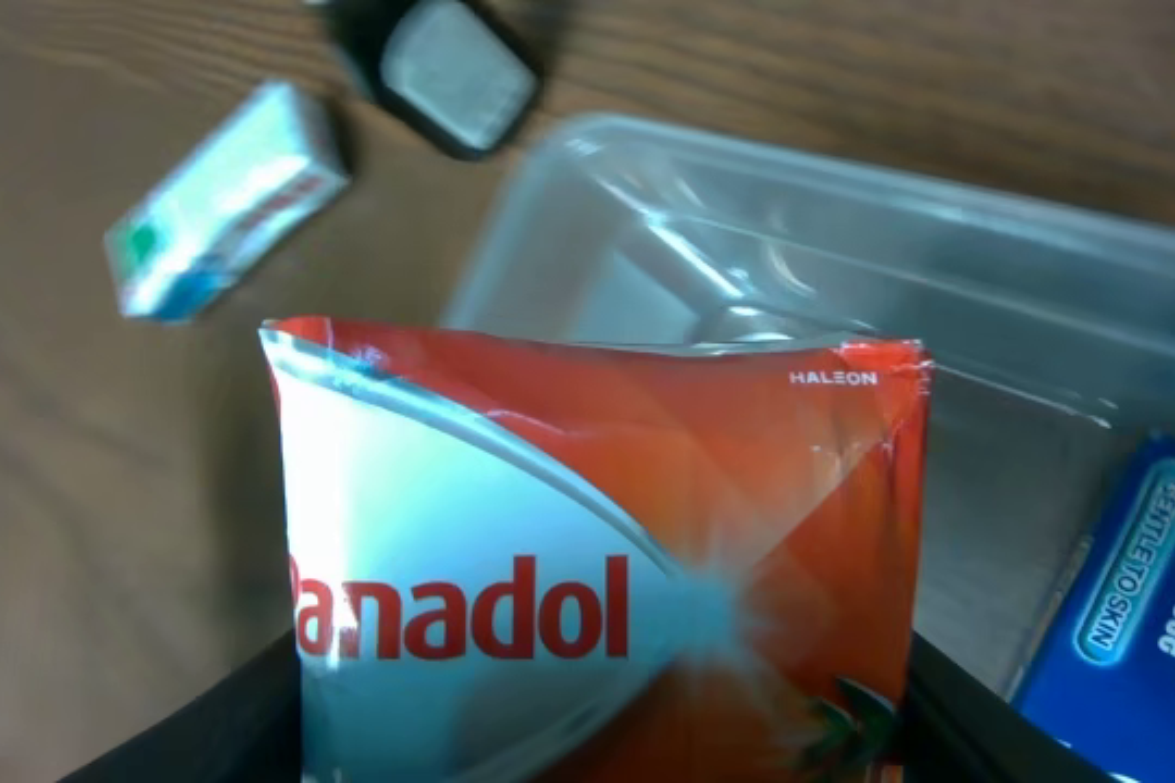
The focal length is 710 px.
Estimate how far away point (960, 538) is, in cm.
18.5
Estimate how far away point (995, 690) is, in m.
0.176
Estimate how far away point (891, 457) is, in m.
0.071
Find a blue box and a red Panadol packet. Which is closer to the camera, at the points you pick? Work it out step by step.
Blue box: at (1167, 681), depth: about 13.7 cm
Red Panadol packet: at (605, 525), depth: about 6.7 cm
Compare the depths: 6.7 < 13.7
Closer: red Panadol packet
